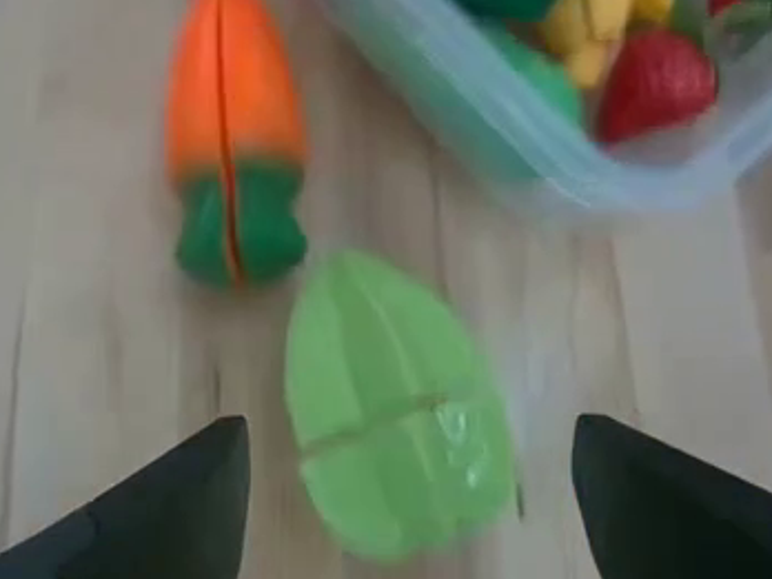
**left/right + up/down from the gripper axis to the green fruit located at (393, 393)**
Move 0.1 centimeters to the right and 2.0 centimeters down.

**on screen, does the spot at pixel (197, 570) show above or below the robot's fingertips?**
In the image, the spot at pixel (197, 570) is below the robot's fingertips.

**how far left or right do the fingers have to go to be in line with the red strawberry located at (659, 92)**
8.1 centimeters to the right, approximately.

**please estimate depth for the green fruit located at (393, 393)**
17.0 centimeters or so.

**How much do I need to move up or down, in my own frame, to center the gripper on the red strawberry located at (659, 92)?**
Moving 4.4 centimeters up aligns it.

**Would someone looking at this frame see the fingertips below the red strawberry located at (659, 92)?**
Yes.

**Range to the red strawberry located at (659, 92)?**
Estimated at 20.9 centimeters.

